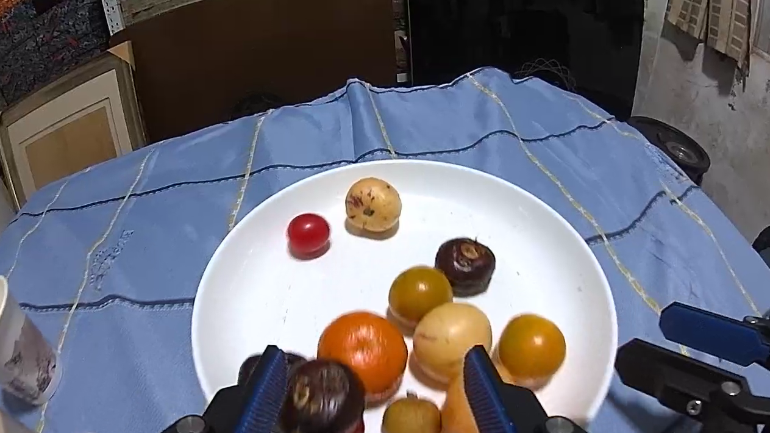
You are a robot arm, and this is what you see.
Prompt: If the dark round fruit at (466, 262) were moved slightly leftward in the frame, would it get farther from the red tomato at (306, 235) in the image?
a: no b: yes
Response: a

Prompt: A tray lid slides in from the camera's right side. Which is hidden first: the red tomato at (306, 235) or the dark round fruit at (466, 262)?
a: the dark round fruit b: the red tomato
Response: a

